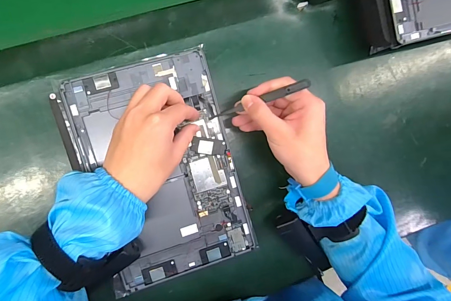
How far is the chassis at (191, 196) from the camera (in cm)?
34.6
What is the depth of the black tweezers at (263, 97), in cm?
32.9
